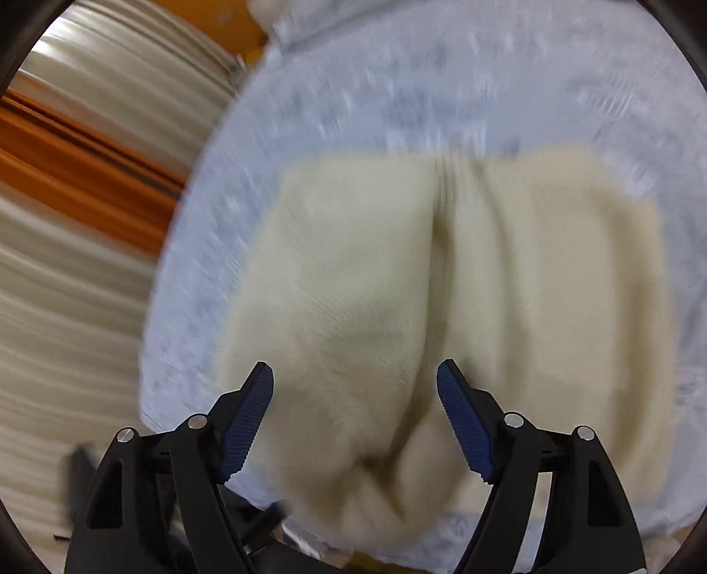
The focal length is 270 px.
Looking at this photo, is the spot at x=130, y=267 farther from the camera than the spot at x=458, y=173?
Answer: yes
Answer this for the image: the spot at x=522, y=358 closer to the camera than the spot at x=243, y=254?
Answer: yes
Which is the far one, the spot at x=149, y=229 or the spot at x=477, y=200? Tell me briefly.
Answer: That would be the spot at x=149, y=229.
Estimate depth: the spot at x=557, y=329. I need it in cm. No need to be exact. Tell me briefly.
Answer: Maybe 13cm.
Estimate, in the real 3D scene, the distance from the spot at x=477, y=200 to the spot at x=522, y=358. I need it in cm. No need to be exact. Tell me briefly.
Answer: 12cm or so.
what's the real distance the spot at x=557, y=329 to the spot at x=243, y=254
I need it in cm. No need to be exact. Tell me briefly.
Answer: I get 34cm.
